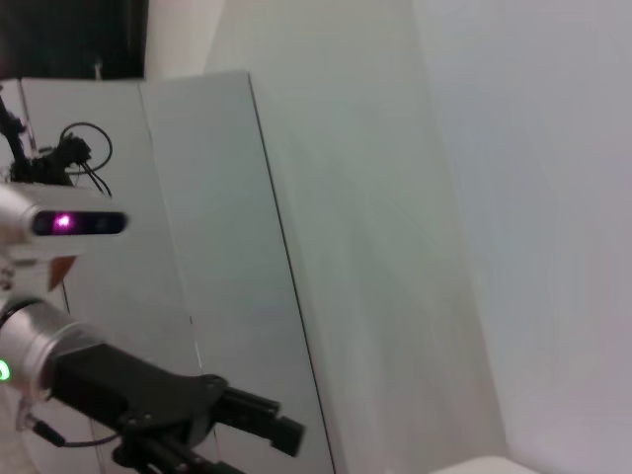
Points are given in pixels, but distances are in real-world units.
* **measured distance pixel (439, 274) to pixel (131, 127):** 1.46 m
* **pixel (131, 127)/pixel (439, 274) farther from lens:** pixel (131, 127)
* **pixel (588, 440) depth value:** 0.64 m
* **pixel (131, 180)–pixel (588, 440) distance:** 1.73 m
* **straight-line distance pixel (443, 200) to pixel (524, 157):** 0.28 m
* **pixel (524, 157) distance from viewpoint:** 0.67 m
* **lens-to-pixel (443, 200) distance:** 0.95 m
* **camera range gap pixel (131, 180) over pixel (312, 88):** 0.57 m
